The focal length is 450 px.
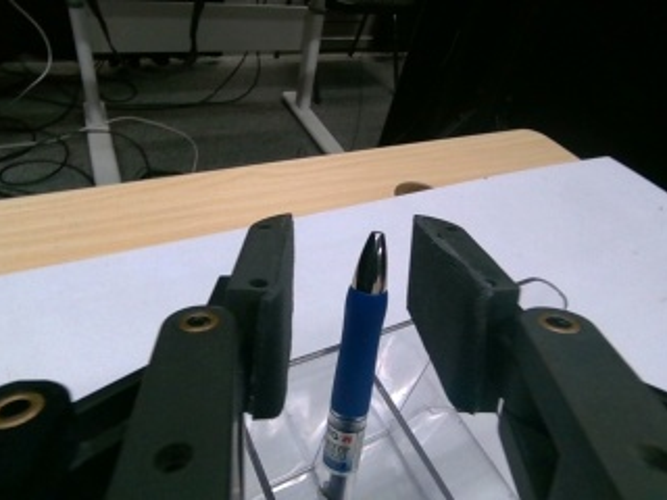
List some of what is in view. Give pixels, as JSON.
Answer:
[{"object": "blue pen", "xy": [357, 355]}]

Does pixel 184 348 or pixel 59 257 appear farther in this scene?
pixel 59 257

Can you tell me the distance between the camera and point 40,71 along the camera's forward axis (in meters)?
1.634

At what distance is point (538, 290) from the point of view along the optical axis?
1.034 feet

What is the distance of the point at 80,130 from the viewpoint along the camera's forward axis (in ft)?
4.592

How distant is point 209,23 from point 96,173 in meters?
0.562

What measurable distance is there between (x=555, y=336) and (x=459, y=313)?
0.063 ft

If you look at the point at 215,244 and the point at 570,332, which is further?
the point at 215,244

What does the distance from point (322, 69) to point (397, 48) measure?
1.312 feet

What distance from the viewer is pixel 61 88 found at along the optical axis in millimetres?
1621

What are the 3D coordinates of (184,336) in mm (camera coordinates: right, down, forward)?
(-23, 13, 68)

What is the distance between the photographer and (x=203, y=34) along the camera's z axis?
136.8cm

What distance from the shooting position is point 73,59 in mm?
1659

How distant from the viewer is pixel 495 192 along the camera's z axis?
0.396m

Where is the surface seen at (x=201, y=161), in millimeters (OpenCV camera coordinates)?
(-427, -285, 1444)

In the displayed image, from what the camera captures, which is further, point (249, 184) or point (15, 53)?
point (15, 53)

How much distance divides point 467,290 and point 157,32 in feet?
4.909

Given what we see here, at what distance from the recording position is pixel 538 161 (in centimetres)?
50.7
